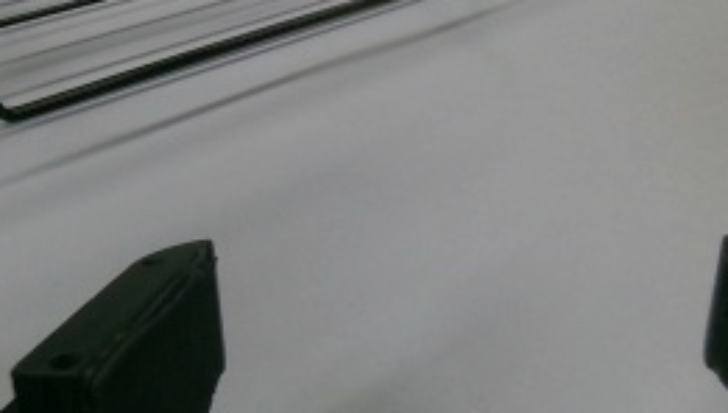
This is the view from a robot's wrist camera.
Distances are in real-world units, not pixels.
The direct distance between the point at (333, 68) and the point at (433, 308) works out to 11 centimeters.
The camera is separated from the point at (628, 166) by 20 centimeters.
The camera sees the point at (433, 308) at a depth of 17 centimeters.
